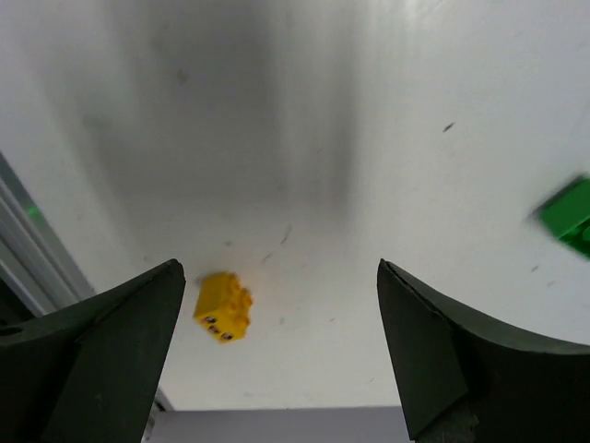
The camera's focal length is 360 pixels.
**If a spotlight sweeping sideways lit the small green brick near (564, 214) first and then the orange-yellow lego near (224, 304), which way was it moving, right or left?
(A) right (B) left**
(B) left

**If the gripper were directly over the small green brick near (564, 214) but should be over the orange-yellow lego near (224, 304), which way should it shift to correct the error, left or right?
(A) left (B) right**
(A) left

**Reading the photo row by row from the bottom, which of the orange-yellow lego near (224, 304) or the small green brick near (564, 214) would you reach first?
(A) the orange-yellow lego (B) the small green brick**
(A) the orange-yellow lego

